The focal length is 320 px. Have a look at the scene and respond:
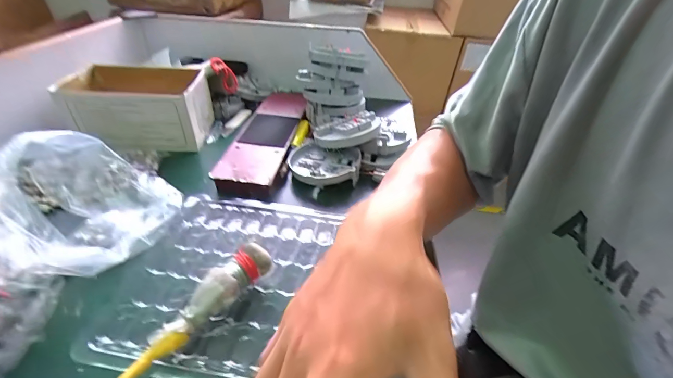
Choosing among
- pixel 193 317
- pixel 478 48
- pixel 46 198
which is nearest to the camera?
pixel 193 317

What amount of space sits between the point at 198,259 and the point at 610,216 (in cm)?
36.2

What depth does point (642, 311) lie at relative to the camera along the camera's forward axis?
194 mm

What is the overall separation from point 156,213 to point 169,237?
44 mm

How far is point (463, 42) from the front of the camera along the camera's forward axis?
135.6 cm

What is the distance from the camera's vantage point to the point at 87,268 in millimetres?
321

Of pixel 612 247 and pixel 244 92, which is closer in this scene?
pixel 612 247

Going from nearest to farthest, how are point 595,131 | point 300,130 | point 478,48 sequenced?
point 595,131 < point 300,130 < point 478,48

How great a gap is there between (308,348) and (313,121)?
0.45 m

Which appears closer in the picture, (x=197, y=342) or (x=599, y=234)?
(x=599, y=234)

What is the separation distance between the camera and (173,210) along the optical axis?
1.290 ft

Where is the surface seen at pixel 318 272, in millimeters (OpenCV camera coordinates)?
(-11, 52, 201)

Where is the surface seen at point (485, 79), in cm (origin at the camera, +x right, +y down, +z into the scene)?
(13.0, -9.6, 28.2)

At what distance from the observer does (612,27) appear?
0.602 ft

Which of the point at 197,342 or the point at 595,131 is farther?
the point at 197,342

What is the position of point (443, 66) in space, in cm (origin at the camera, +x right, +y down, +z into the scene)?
(46.3, -52.8, 139.1)

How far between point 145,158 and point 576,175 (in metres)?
0.51

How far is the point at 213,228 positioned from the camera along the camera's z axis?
386 mm

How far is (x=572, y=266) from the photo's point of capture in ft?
0.81

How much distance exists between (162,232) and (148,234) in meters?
0.01

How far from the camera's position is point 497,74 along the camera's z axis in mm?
274

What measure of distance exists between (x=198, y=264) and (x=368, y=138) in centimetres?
27.9

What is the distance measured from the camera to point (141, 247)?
1.162ft
